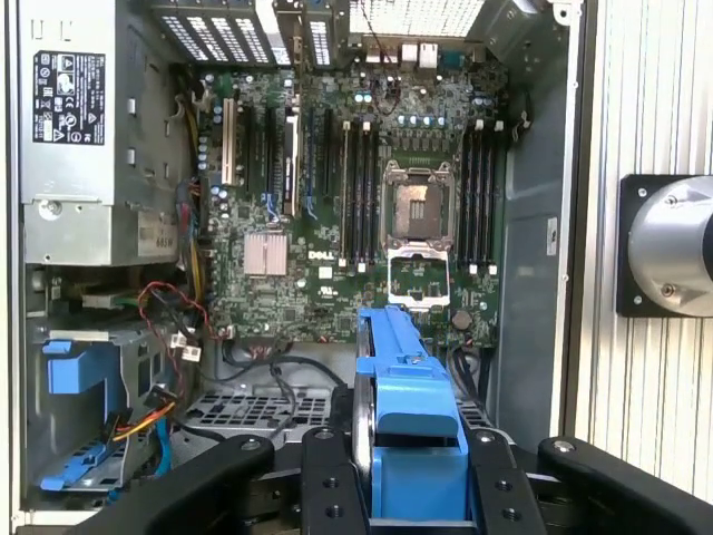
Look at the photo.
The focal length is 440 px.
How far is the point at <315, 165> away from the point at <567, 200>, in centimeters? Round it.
Somewhere around 25 cm.
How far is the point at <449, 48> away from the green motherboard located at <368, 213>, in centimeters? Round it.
Somewhere around 18 cm.
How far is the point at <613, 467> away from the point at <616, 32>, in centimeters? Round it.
Somewhere around 54 cm.
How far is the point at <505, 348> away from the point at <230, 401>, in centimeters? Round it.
Somewhere around 29 cm.
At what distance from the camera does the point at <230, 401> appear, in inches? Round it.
Roughly 18 in.
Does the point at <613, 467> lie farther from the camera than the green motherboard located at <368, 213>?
no
